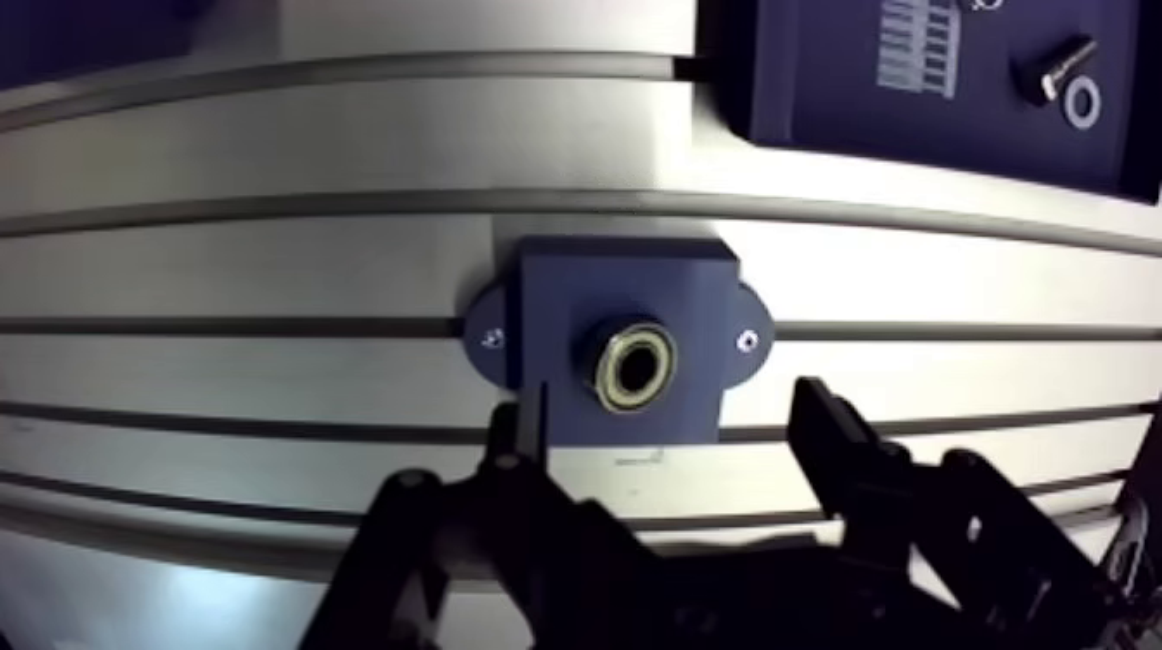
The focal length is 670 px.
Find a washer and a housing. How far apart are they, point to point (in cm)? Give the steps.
Washer: at (1081, 106), depth ≈ 20.9 cm
Housing: at (571, 294), depth ≈ 22.5 cm
Offset across the image ≈ 24.0 cm
Depth offset = 22.5 - 20.9 = 1.6 cm
Total distance = sqrt(offset across the image^2 + depth offset^2) = sqrt(24.0^2 + 1.6^2) = 24.1 cm
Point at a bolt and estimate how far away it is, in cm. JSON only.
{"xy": [1050, 73], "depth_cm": 19.2}
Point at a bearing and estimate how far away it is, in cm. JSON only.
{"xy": [635, 370], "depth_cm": 23.1}
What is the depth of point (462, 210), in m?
0.240
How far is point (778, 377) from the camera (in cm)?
26.8
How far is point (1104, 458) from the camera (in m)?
0.298
